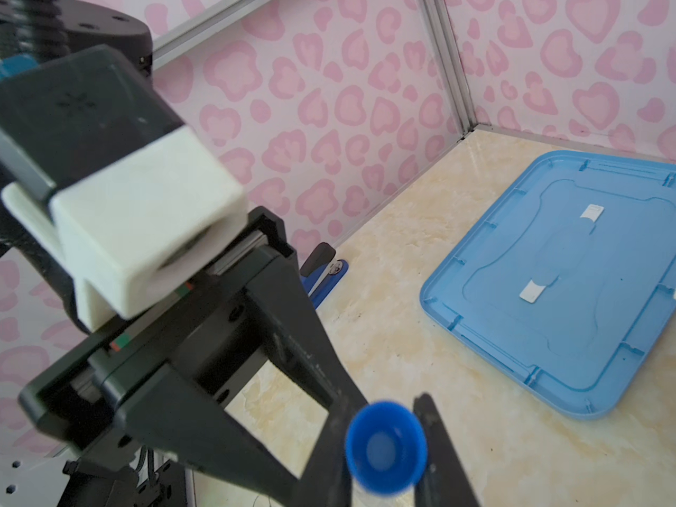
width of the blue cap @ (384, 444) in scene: 16 mm
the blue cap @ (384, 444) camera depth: 71 mm
